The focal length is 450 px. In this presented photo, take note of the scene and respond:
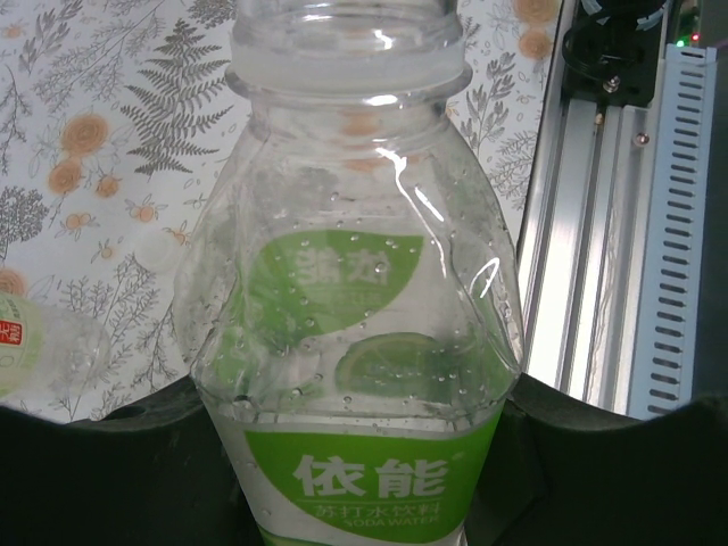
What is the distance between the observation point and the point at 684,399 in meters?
0.30

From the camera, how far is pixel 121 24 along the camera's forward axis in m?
0.41

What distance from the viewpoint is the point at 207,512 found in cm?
7.7

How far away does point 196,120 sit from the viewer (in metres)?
0.38

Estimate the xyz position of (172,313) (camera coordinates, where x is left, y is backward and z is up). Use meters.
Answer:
(0.141, -0.334, -0.030)

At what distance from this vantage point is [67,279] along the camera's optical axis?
1.131 ft

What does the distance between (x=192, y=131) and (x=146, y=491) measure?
36.8 centimetres

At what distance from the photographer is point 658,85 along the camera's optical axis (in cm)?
36.5

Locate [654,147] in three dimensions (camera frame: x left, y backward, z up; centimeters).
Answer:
(-23.5, -35.1, 10.1)

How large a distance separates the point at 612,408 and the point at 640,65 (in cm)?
27.5

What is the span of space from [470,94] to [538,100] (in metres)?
0.06

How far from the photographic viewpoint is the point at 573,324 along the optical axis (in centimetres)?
31.9

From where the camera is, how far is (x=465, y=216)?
0.34 m

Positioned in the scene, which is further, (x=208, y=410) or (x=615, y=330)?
(x=615, y=330)

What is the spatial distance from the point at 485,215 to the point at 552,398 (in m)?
0.27

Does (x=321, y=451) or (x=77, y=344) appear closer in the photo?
(x=321, y=451)

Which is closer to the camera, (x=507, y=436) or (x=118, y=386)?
(x=507, y=436)

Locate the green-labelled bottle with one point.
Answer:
[360, 341]
